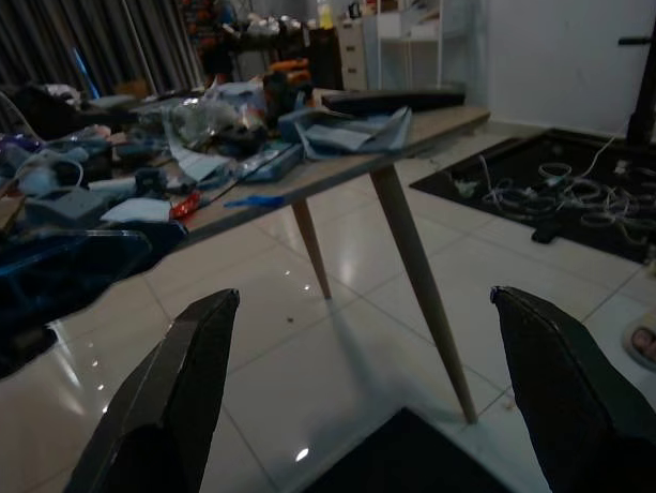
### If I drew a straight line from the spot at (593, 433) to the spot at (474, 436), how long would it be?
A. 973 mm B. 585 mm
A

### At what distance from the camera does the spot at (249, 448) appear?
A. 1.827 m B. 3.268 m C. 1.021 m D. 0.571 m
C

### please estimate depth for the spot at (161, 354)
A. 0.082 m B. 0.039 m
A

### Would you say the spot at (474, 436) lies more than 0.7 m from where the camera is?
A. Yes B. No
A

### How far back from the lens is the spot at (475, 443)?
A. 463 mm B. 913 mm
B

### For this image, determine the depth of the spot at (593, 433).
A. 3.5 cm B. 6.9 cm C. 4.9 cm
B

